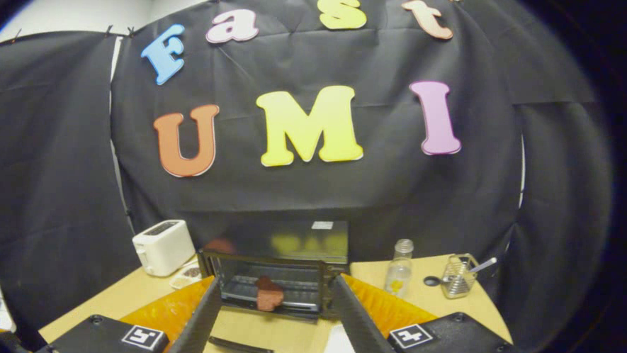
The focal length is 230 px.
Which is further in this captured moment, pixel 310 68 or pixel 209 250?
pixel 310 68

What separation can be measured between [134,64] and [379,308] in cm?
132.4

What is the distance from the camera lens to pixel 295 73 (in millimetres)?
768

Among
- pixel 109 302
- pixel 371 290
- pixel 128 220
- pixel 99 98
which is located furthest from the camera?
pixel 128 220

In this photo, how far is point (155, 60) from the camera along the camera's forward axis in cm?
73.6

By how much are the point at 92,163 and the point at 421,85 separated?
51.85 inches

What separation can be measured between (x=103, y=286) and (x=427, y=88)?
1500mm

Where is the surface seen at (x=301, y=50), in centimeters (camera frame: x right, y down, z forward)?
(-2.1, -54.8, 75.2)

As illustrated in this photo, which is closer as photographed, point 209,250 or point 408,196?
point 209,250

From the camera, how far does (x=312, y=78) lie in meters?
0.767

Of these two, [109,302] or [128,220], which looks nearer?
[109,302]

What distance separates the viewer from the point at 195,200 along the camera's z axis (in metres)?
0.828

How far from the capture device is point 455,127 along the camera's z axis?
0.707 m

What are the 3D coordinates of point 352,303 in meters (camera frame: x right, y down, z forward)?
(0.025, 0.076, 0.105)

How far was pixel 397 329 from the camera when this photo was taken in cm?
7.0

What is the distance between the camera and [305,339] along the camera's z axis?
0.363 metres

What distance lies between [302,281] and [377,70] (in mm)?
824

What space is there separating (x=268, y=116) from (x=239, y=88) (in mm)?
176

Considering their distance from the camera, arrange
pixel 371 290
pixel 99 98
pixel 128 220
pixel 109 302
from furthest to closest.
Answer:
pixel 128 220, pixel 99 98, pixel 109 302, pixel 371 290

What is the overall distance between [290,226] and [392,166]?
0.413 m

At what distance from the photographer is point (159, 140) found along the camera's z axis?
31.47 inches

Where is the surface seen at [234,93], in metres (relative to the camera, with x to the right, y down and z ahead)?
(-0.287, -0.365, 0.781)

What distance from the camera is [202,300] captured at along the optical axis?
9.8cm
